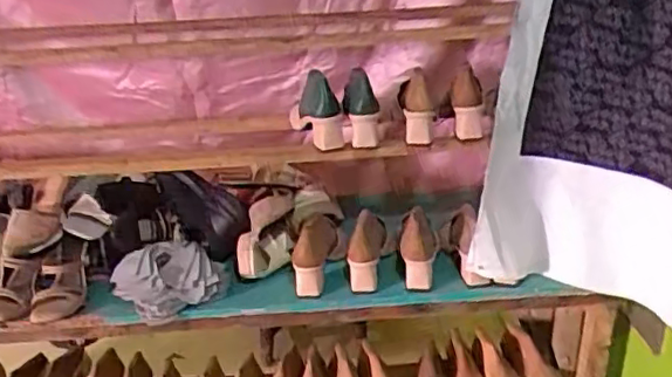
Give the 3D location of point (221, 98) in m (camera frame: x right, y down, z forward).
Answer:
(-0.265, -0.208, 1.638)

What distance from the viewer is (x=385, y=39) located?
139.0 centimetres

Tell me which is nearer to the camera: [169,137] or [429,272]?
[429,272]

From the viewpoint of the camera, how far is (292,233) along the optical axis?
54.36 inches

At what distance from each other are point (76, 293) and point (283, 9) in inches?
25.88

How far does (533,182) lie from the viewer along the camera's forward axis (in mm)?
1312

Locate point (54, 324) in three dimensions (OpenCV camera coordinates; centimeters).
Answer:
(-51.2, 24.8, 128.2)

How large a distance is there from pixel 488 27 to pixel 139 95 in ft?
2.592

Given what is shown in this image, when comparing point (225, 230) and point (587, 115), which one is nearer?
point (587, 115)

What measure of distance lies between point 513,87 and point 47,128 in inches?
39.48

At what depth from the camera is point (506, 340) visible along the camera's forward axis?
197.5 centimetres

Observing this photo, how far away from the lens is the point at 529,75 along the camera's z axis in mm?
1254

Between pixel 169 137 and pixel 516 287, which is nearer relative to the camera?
pixel 516 287

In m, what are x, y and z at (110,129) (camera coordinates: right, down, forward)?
(-0.496, -0.130, 1.552)

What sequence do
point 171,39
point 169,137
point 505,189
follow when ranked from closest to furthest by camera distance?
point 505,189 → point 171,39 → point 169,137

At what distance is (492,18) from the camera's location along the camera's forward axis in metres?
1.395

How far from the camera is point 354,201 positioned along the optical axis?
6.119 ft

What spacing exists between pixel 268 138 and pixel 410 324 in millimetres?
904

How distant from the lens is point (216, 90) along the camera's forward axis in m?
1.590

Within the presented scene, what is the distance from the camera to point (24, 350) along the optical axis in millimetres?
1649

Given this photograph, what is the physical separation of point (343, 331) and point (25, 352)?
3.121 ft

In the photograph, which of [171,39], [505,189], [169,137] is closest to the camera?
[505,189]

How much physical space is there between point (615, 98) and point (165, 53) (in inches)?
34.38
